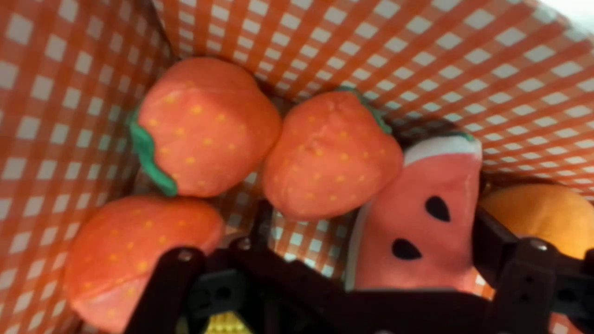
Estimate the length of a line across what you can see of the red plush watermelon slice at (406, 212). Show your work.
True size ≈ 4.5 cm
Edges: (360, 210), (474, 216)
Apparent size = √((474 − 360)² + (216 − 210)²) = 114 px
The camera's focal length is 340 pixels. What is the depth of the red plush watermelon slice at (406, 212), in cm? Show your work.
Depth = focal length × true size ÷ apparent size = 340 × 4.5 ÷ 114 = 13.4 cm
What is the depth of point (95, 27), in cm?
11.0
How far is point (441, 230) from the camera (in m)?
0.133
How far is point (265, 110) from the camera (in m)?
0.138
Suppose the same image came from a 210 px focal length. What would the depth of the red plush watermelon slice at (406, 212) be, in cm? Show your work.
Depth = focal length × true size ÷ apparent size = 210 × 4.5 ÷ 114 = 8.3 cm
